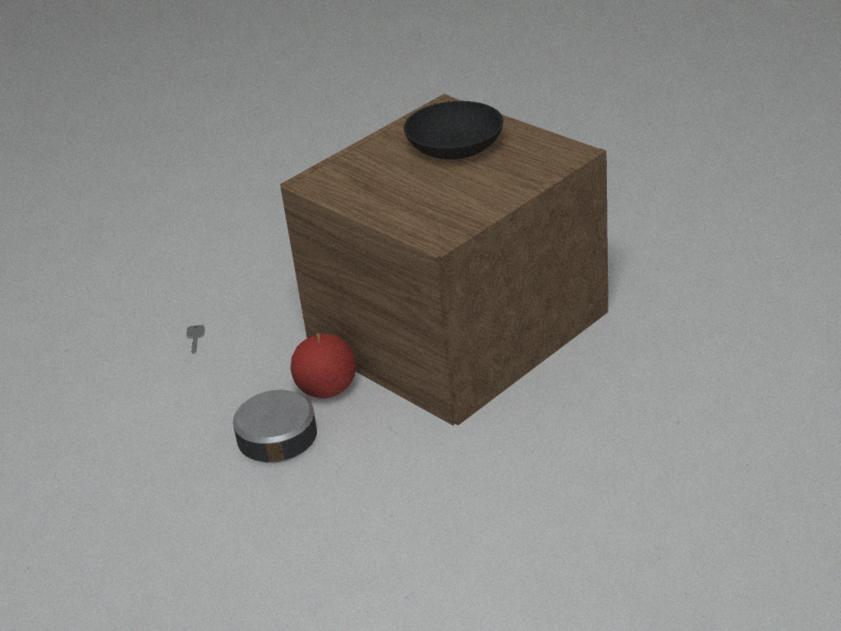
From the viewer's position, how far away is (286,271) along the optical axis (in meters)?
1.67

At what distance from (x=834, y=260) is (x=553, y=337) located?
14.67 inches

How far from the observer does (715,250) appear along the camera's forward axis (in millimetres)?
1626

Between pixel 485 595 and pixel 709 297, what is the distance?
517 mm

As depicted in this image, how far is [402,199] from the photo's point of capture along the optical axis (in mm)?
1376

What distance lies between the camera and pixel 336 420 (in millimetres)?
1428

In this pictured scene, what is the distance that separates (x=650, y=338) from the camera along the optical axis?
4.901ft

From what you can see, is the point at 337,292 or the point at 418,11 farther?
the point at 418,11

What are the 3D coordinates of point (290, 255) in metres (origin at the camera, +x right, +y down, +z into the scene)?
(-0.166, -0.077, 1.704)

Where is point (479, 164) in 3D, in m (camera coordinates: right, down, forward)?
(0.062, -0.160, 1.420)

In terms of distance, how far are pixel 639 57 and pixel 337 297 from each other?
33.62 inches

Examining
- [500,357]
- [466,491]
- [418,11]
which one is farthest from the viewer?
[418,11]

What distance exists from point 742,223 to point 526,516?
57.7cm

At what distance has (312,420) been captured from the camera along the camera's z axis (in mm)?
1386

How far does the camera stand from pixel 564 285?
1.46 meters

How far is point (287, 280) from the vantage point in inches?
65.21
